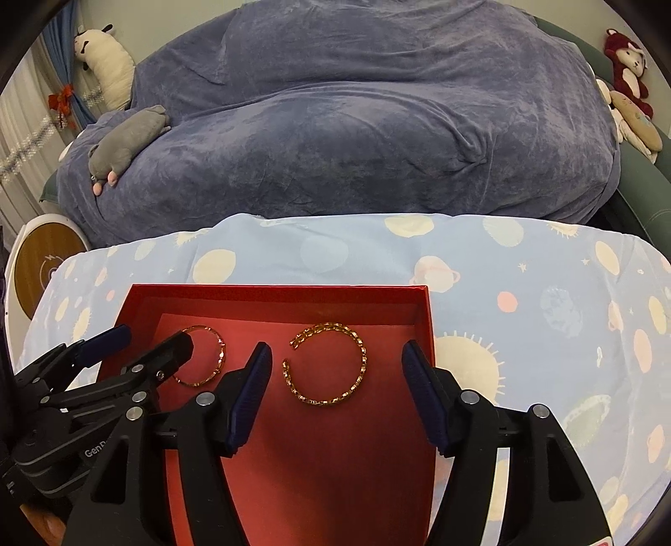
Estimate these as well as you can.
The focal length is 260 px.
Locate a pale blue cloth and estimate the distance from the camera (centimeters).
<524, 294>, 17.7 cm
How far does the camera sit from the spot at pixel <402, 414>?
It's roughly 14.5 cm from the lens.
